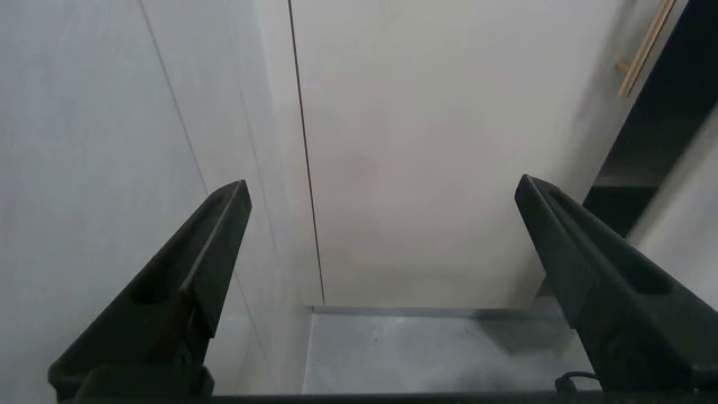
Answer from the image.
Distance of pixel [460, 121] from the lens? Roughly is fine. 0.55 m.
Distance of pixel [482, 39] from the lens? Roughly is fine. 0.46 m.
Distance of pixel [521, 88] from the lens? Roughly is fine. 0.50 m.
